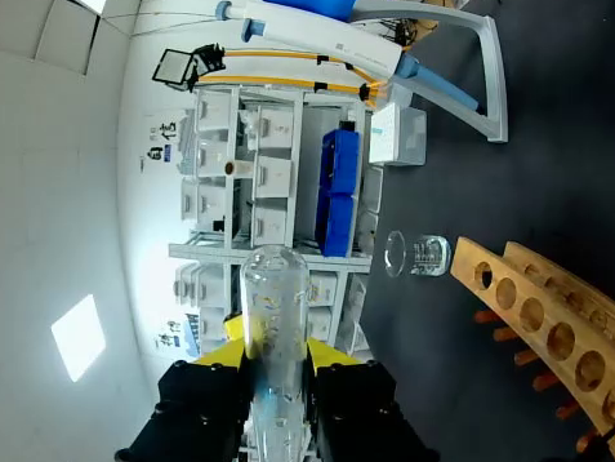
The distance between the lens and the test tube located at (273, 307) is 0.09 meters.
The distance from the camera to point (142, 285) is 2.39 meters.
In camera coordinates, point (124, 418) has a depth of 2.00 meters.
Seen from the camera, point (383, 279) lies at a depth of 0.61 meters.
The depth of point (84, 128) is 1.51 meters.
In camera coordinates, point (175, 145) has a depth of 2.11 meters.
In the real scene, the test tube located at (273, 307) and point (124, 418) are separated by 3.49 meters, point to point.
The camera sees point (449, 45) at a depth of 0.31 meters.
